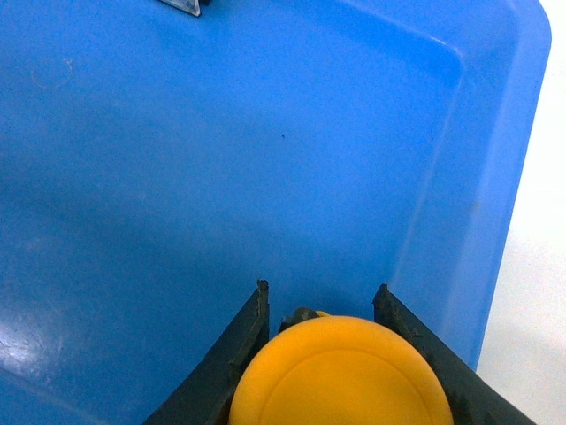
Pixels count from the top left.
the yellow button seen at x=340, y=376 depth (m) ... 0.07
point x=515, y=266 vs point x=131, y=362 closest ... point x=131, y=362
farther of the shallow blue tray seen at x=222, y=159 and point x=263, y=403 ... shallow blue tray seen at x=222, y=159
point x=233, y=290 z distance from camera (m) ... 0.13
